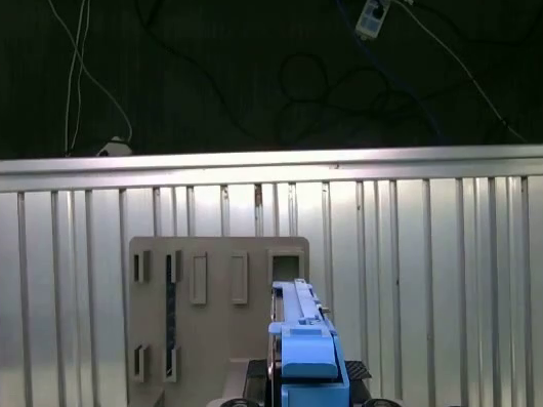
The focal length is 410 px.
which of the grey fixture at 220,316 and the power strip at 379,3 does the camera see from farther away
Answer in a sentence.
In terms of distance to the camera, between the grey fixture at 220,316 and the power strip at 379,3 the larger belongs to the power strip.
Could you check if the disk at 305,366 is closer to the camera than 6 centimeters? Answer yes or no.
no
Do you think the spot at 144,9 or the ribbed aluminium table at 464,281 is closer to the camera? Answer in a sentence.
In this photo, of the spot at 144,9 and the ribbed aluminium table at 464,281, the one closer to the camera is the ribbed aluminium table at 464,281.
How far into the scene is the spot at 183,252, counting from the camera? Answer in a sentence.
From the lens, the spot at 183,252 is about 46.8 centimeters away.
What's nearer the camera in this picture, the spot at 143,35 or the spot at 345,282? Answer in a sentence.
Depth-wise, of the spot at 143,35 and the spot at 345,282, the nearer is the spot at 345,282.
